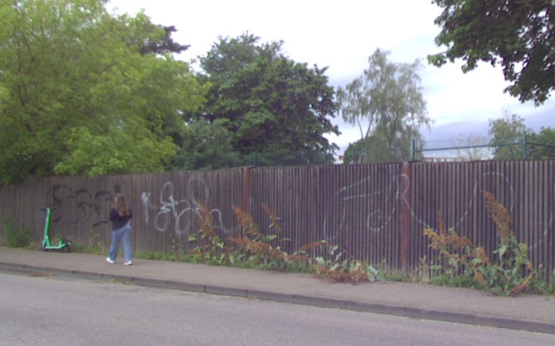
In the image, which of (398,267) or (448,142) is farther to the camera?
(448,142)

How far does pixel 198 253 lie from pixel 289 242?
8.70ft

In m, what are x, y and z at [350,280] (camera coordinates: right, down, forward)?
(1.29, 1.84, 11.25)

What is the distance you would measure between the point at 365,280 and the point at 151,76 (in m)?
12.0

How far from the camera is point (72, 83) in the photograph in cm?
1914

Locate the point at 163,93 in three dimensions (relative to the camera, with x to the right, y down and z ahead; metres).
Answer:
(-3.45, -2.39, 20.55)

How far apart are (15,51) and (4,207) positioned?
5.12m

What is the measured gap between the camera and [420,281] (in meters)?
10.9

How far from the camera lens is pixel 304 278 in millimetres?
11721

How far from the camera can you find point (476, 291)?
975 centimetres

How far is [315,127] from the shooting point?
66088 millimetres

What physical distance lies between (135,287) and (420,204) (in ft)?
17.6

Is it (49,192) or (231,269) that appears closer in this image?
(231,269)

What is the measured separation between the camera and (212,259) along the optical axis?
1401 cm

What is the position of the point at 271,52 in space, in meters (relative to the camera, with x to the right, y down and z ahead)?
(-0.51, -12.85, 71.64)

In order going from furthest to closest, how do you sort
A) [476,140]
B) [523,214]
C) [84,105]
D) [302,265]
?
[84,105], [476,140], [302,265], [523,214]

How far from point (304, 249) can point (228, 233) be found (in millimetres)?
2135

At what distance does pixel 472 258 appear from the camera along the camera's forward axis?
9.97 m

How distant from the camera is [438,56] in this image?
16776 millimetres

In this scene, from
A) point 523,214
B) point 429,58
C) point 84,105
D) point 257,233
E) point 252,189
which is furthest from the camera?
point 84,105

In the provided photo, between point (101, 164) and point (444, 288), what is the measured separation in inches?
434

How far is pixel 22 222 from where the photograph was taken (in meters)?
20.4

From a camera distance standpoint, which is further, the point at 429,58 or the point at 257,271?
the point at 429,58
